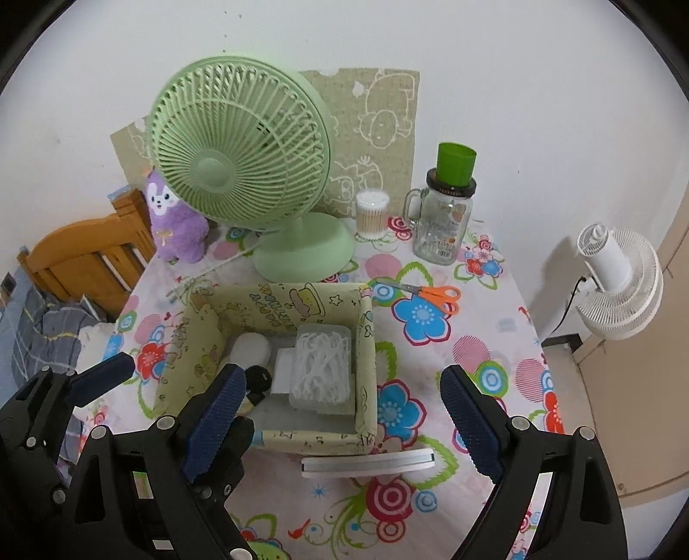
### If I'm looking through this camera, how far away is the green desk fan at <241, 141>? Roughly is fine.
about 19 centimeters

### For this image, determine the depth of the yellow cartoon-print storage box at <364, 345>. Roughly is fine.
about 22 centimeters

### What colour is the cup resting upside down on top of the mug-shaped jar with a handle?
green

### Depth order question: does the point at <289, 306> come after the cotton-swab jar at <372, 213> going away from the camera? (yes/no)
no

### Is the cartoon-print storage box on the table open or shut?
open

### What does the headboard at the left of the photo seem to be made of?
wood

